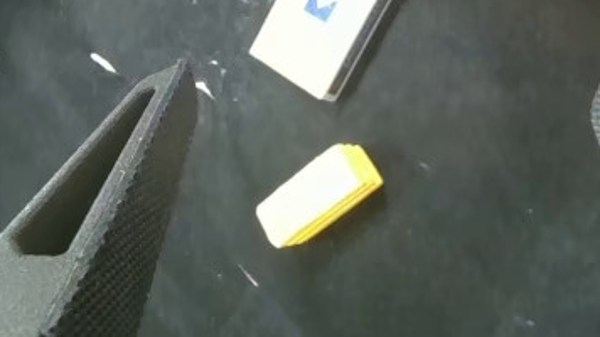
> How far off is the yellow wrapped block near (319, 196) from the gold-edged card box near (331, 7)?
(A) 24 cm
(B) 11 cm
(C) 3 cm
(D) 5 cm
(B) 11 cm
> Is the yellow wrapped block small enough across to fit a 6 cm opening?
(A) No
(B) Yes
(B) Yes
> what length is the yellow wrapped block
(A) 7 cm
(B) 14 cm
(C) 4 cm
(A) 7 cm
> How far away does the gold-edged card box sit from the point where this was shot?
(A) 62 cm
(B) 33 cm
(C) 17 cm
(B) 33 cm
